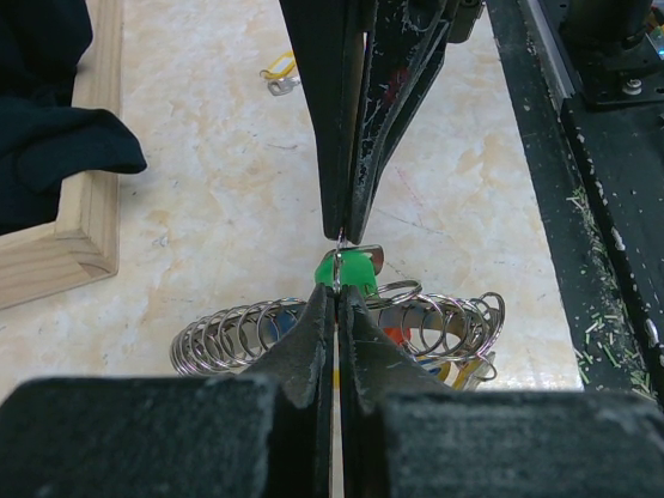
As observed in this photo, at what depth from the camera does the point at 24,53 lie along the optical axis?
1.174 ft

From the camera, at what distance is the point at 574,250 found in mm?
308

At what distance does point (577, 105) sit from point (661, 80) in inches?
2.67

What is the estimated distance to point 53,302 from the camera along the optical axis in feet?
1.047

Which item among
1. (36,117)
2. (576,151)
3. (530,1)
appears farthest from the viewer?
(530,1)

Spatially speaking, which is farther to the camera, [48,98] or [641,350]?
[48,98]

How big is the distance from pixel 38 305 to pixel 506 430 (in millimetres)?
358

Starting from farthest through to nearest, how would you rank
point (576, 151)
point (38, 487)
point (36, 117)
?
point (576, 151) → point (36, 117) → point (38, 487)

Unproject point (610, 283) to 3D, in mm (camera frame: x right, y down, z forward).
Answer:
(176, 21, 291)

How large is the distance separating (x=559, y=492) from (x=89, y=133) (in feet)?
1.203

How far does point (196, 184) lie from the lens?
1.213ft

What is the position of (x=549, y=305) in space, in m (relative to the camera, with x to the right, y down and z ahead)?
(0.127, 0.033, 0.271)

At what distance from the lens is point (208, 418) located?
3.3 centimetres

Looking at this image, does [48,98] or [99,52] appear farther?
[99,52]

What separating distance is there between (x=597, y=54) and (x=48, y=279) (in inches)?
17.98

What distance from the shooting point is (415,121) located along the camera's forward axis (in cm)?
38.1

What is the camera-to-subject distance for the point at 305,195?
0.347 metres

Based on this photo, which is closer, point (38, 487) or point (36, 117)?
point (38, 487)

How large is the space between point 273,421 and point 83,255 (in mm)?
309

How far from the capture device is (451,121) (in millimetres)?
375

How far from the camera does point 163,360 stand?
0.283 metres

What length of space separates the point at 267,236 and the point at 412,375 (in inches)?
10.05

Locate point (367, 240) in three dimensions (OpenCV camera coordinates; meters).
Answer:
(0.024, -0.006, 0.316)
